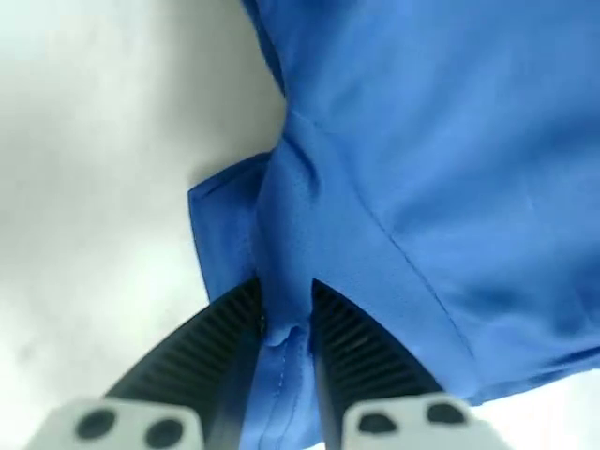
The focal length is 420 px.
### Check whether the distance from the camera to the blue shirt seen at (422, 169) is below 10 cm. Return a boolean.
False

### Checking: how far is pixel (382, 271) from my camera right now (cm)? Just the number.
16.1

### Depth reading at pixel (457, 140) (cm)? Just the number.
15.0

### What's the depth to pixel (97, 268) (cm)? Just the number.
15.6

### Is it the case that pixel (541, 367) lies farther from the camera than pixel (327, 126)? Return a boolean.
True

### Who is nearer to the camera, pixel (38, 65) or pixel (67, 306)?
pixel (38, 65)

